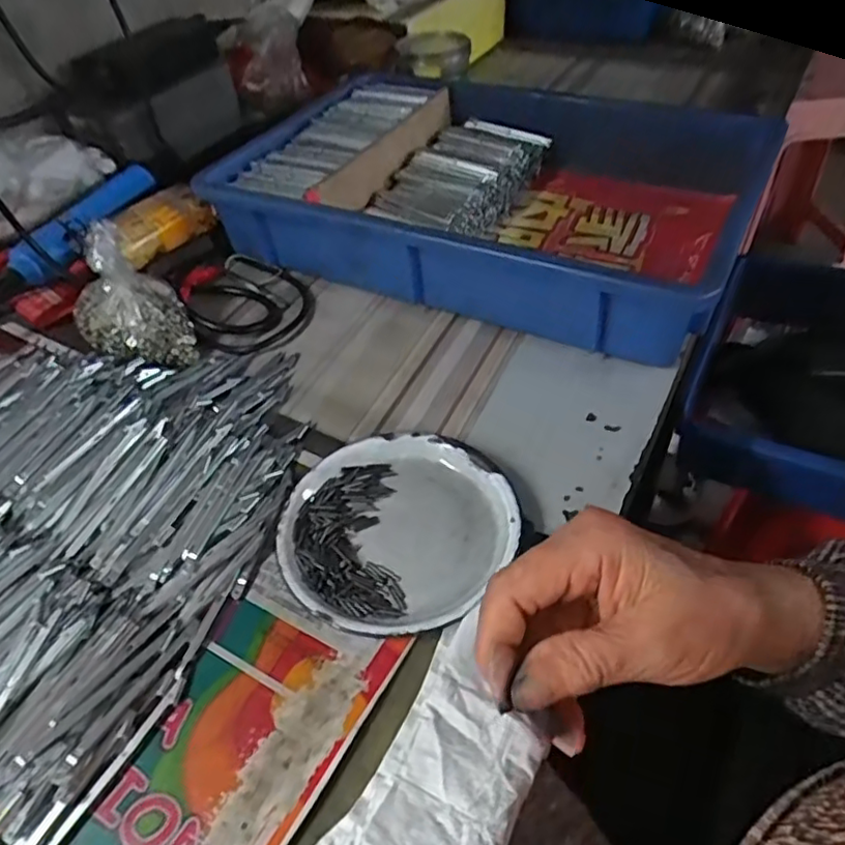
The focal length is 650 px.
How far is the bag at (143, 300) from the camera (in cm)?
49.8
